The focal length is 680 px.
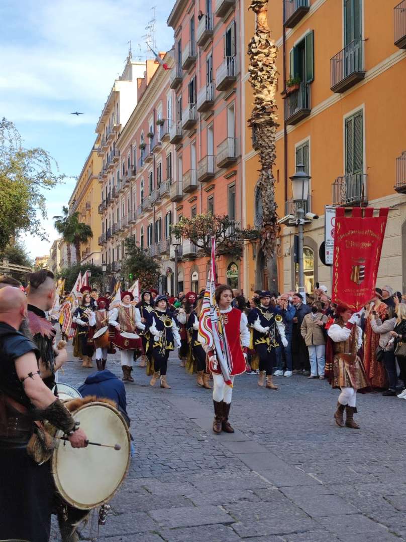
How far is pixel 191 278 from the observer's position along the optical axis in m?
35.9

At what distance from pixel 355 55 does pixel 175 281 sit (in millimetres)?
21393

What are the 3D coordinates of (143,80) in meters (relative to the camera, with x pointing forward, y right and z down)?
(57.12, -5.00, -16.03)

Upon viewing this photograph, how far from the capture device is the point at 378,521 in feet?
16.0

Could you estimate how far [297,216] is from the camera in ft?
52.2

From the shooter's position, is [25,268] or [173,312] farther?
[25,268]

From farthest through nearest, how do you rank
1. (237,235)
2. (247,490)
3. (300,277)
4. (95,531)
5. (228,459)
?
(237,235)
(300,277)
(228,459)
(247,490)
(95,531)

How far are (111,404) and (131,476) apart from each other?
2292 mm

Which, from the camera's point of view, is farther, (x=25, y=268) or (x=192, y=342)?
(x=25, y=268)

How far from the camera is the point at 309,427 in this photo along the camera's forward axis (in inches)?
334

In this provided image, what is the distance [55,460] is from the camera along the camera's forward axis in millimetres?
3619

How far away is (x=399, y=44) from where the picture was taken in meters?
16.2

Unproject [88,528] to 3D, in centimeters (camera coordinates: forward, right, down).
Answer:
(479, -81, 182)

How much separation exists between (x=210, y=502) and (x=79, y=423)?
2076 millimetres

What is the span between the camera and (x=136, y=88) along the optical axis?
6194cm

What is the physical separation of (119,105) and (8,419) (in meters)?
61.2

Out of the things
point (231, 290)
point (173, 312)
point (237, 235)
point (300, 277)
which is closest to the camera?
point (231, 290)

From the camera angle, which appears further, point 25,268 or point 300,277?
point 25,268

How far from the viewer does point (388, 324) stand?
11.7 meters

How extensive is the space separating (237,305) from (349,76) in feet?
25.3

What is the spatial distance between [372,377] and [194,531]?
7996 mm

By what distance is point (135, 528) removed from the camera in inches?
186

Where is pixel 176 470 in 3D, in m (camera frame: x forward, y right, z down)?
(6.31, -0.24, 1.85)
